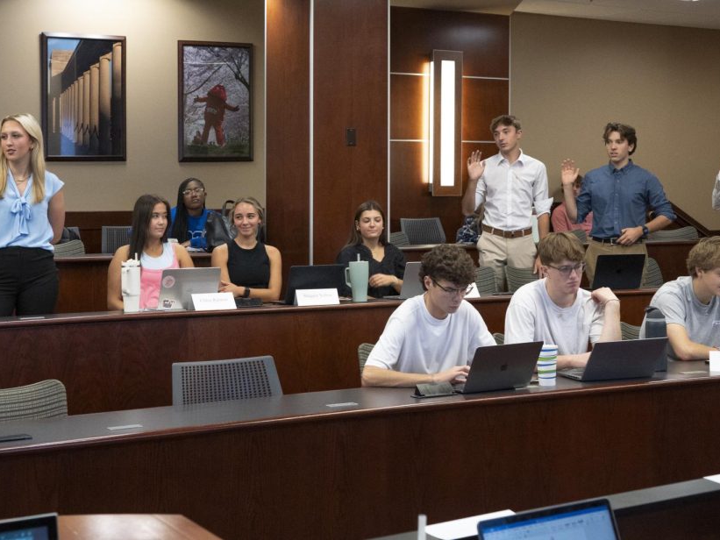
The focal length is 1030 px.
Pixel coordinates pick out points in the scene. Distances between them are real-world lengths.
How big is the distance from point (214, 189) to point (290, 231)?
11.5 ft

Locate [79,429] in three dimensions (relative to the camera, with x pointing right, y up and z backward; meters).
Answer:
(-0.77, -0.44, -2.81)

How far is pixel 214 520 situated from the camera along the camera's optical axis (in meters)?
2.82

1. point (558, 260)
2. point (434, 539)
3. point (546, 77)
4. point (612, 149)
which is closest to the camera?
point (434, 539)

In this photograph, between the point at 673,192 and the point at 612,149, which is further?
the point at 673,192

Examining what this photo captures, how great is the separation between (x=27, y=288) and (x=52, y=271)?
152 millimetres

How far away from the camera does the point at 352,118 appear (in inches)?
268

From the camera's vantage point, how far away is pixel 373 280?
5.61 meters

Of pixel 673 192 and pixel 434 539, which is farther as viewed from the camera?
pixel 673 192

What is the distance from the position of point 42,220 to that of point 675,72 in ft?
32.3

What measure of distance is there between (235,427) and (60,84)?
294 inches

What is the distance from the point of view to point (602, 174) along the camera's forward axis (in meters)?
6.60

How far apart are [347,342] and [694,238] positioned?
5.82 meters

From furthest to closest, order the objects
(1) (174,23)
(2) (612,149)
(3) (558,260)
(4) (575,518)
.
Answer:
1. (1) (174,23)
2. (2) (612,149)
3. (3) (558,260)
4. (4) (575,518)

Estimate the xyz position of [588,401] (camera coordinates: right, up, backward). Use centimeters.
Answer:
(74, -43, -340)

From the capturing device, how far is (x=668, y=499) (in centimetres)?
238

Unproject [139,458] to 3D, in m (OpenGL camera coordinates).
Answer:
(-0.59, -0.50, -2.75)

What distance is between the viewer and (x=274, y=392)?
359 centimetres

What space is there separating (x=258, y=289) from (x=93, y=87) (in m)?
4.79

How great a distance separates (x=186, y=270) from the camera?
4.84 metres

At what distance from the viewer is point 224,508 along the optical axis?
284 centimetres

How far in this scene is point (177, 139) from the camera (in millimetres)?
10107

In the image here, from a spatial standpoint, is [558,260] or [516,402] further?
[558,260]
